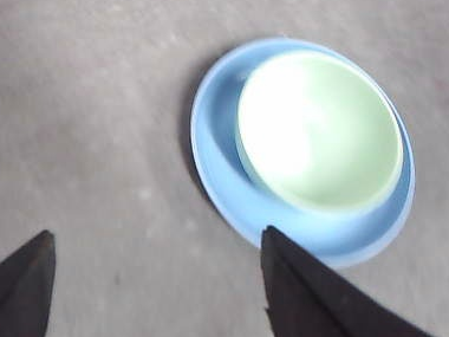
In the photo, the bowl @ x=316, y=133 is found to the right of the gripper.
Right now, the plate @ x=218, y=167 is 32.7 cm from the gripper tips.
Ignoring sideways offset, the bowl is ahead of the fingertips along the gripper's pointing direction by 34.4 cm.
